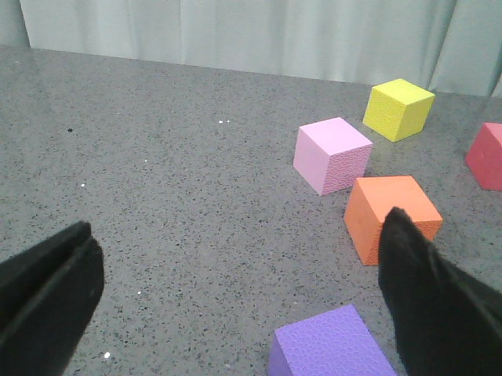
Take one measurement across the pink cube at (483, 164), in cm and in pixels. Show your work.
Physical size ~ 8.0 cm
Edges: (483, 124), (483, 188)
Apparent size = 188 - 124 = 64 px
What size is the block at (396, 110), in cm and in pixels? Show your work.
Physical size ~ 8.6 cm
Edges: (369, 99), (424, 121)
Apparent size = sqrt((424 - 369)**2 + (121 - 99)**2) = 59 px
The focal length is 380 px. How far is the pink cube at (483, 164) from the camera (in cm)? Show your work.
Distance from the camera = focal length * physical size / apparent size = 380 * 8.0 / 64 = 47.5 cm
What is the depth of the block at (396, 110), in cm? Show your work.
Distance from the camera = focal length * physical size / apparent size = 380 * 8.6 / 59 = 55.4 cm
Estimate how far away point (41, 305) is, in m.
0.07
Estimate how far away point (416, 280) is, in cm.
8.5
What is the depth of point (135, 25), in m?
0.68
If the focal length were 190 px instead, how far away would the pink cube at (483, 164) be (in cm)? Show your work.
Distance from the camera = focal length * physical size / apparent size = 190 * 8.0 / 64 = 23.8 cm
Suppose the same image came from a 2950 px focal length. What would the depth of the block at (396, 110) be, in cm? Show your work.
Distance from the camera = focal length * physical size / apparent size = 2950 * 8.6 / 59 = 430.0 cm
